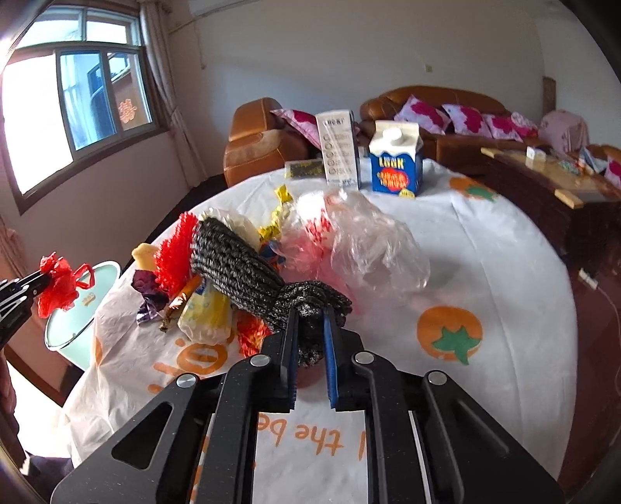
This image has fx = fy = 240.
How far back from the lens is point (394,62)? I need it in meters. ~1.935 meters.
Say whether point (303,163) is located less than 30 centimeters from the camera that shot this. No.
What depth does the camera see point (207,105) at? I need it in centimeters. ~215.9 centimeters.
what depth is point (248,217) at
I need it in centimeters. ~36.4 centimeters.
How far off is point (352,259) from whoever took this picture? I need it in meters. ~0.153 meters.
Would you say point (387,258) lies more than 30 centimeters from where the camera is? No.
